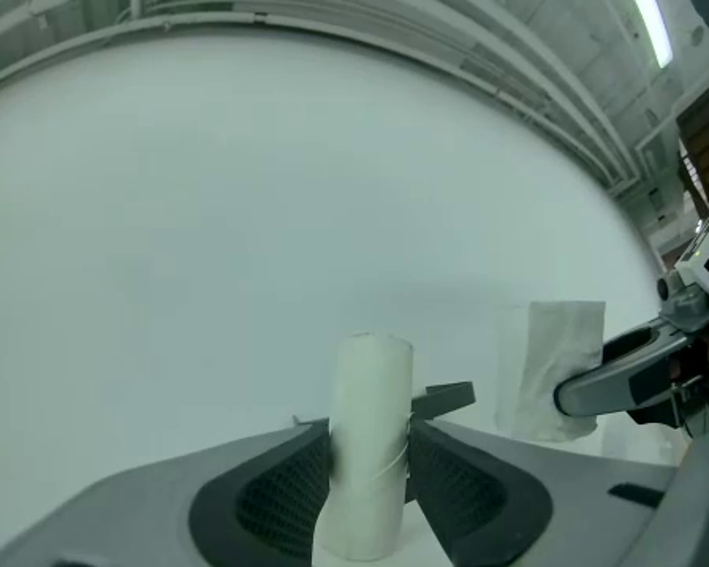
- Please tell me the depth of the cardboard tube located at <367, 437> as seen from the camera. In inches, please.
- 3.9 inches
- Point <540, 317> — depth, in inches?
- 5.2 inches
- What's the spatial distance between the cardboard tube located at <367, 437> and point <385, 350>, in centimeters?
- 4.3 centimeters
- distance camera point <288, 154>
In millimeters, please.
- 409 millimeters
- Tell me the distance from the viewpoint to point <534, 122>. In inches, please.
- 54.5 inches
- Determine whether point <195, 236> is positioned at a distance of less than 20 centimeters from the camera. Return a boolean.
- False
